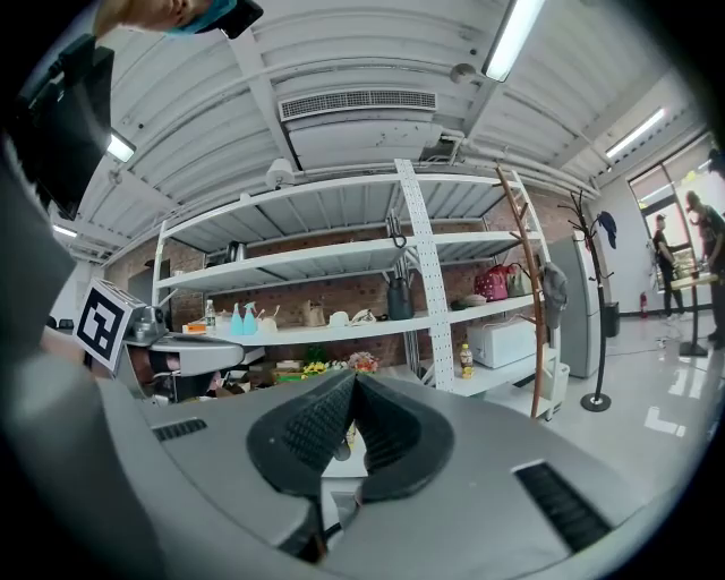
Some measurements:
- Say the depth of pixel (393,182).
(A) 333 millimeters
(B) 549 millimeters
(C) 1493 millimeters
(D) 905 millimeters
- D
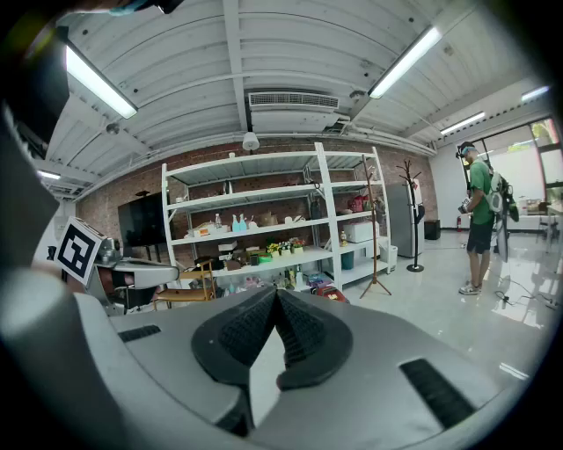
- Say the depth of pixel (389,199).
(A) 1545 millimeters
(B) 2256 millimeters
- B
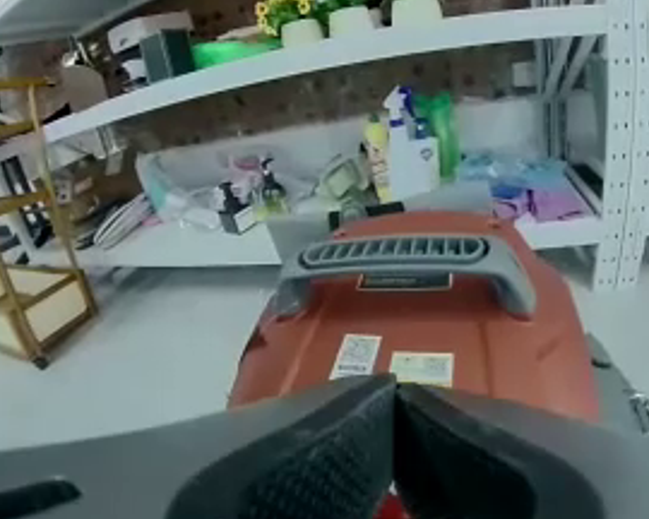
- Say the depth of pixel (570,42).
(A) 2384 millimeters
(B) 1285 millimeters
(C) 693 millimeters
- C
